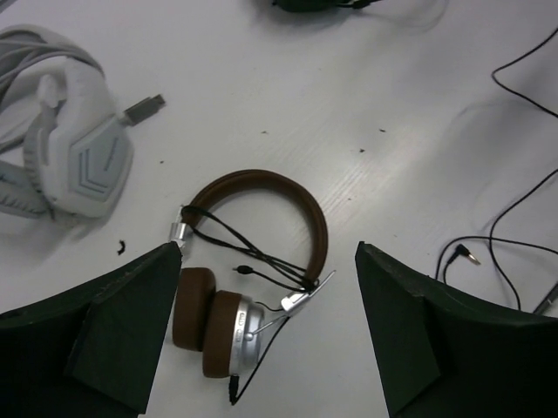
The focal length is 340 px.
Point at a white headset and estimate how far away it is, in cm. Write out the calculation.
Position in the image: (78, 151)
Endpoints: (66, 39), (66, 212)
Apparent size = 212 - 39 = 173 px
Physical size: about 16.9 cm
Depth = focal length * physical size / apparent size = 340 * 16.9 / 173 = 33.2 cm
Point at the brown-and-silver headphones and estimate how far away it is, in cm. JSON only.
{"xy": [220, 324], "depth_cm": 28.4}
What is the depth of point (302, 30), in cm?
41.5
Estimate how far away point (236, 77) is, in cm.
40.6
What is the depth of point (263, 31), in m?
0.42
